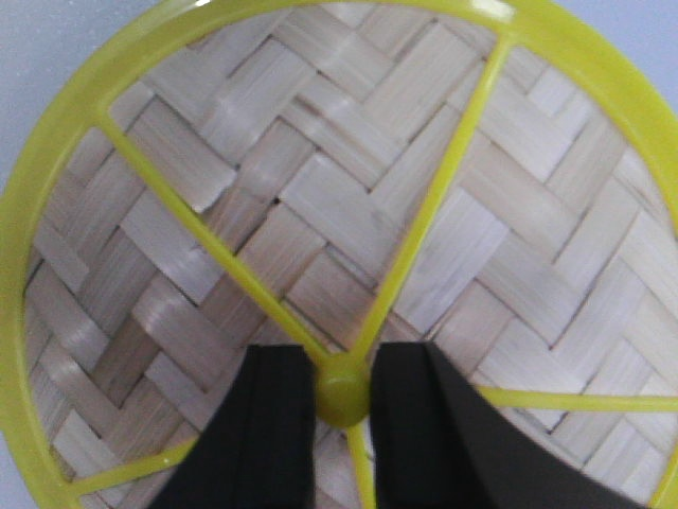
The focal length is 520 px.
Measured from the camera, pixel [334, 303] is 0.130 meters away.
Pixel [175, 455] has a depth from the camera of 0.143 meters.
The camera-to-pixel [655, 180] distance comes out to 0.141 meters.
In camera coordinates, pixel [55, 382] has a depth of 0.153 meters.
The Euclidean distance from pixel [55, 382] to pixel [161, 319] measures 0.042 meters.
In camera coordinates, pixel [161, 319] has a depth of 0.140 meters.
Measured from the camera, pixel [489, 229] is 0.133 meters away.
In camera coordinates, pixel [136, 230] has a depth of 0.141 meters.
